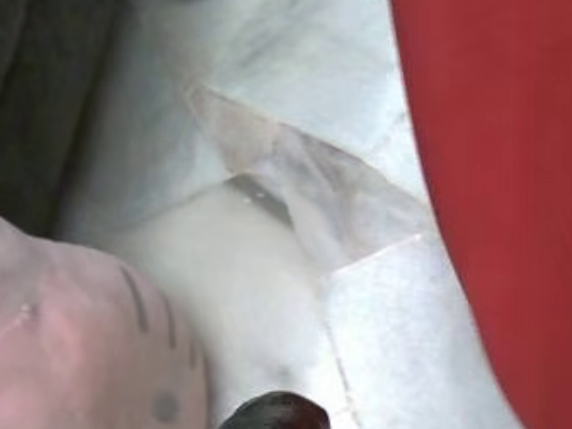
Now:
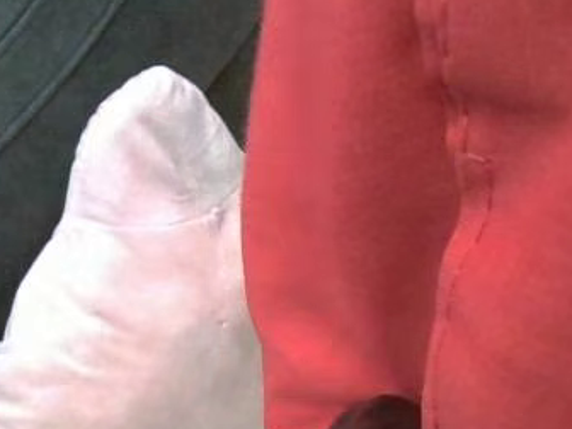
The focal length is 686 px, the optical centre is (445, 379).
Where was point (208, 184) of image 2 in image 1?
[9, 286]
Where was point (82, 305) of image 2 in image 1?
out of view
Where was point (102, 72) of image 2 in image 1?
out of view
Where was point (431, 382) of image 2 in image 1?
moved
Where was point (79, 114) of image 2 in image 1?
out of view
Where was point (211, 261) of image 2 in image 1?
[40, 358]
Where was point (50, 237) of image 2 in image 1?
out of view
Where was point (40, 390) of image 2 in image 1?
out of view
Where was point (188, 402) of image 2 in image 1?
out of view
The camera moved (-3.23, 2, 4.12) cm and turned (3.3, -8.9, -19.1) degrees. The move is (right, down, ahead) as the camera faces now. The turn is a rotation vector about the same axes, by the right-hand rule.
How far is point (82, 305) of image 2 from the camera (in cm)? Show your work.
In image 1: out of view, so can't triangulate
Estimated depth ≈ 48.5 cm
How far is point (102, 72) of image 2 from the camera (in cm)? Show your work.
In image 1: out of view, so can't triangulate
Estimated depth ≈ 50.8 cm
